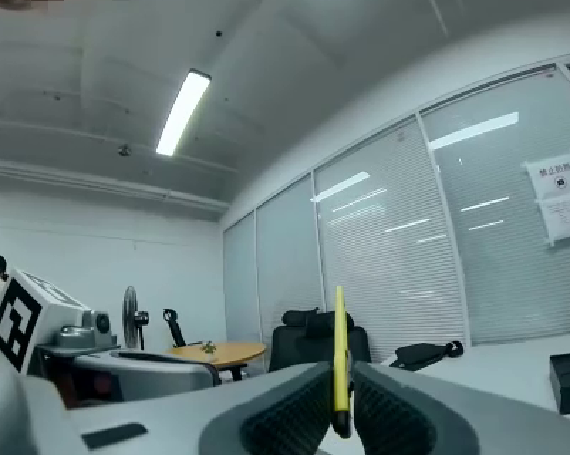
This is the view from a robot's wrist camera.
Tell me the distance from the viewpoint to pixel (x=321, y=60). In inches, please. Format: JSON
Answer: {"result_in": 83.5}
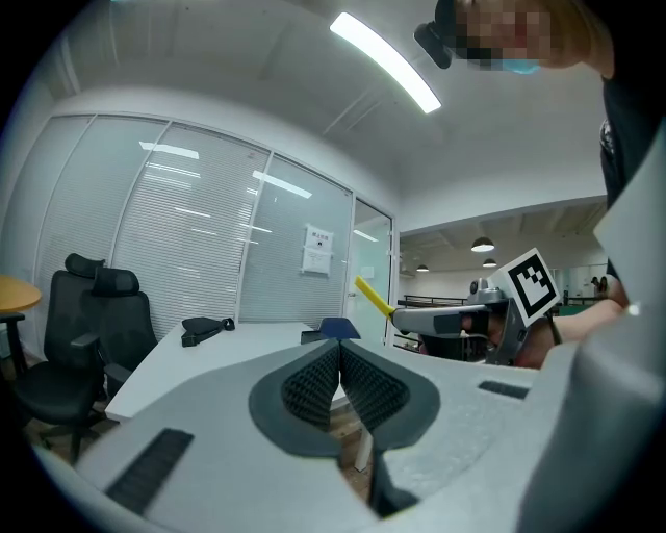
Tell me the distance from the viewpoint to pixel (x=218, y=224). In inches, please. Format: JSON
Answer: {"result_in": 40.5}
